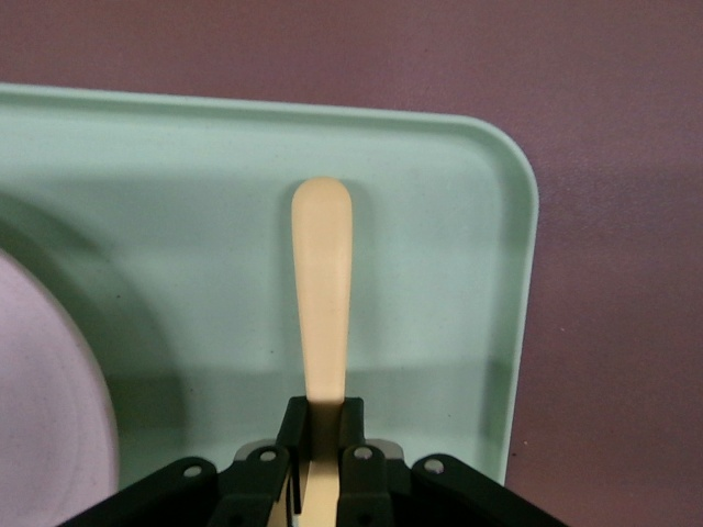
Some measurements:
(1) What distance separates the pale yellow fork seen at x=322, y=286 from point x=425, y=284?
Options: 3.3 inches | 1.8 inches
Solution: 1.8 inches
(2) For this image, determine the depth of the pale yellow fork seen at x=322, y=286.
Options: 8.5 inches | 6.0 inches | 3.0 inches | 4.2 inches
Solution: 6.0 inches
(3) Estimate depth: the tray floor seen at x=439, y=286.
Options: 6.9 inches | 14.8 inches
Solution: 6.9 inches
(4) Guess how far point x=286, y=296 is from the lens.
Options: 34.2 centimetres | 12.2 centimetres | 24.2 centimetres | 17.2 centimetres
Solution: 17.2 centimetres
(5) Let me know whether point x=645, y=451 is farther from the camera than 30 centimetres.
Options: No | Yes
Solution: No
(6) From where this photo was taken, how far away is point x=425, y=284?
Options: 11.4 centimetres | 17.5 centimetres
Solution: 17.5 centimetres
